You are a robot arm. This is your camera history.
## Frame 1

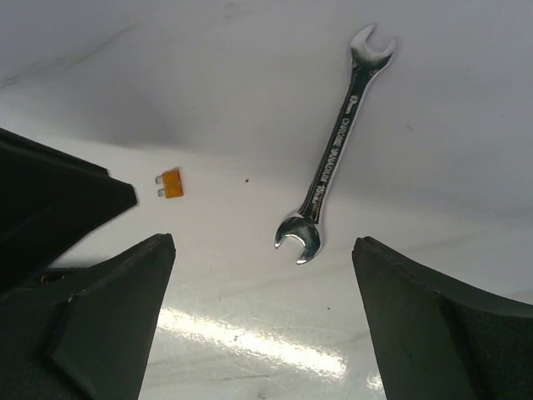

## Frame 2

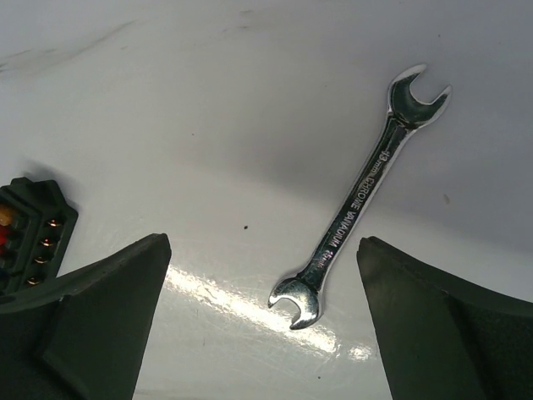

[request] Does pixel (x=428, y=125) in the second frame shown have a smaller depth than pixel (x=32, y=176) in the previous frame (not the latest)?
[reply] no
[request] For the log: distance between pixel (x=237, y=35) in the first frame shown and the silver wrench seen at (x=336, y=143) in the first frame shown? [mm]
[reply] 99
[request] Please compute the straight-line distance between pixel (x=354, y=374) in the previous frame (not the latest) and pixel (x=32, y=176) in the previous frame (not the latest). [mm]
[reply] 220
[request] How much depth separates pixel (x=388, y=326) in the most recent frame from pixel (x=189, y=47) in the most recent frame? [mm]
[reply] 77
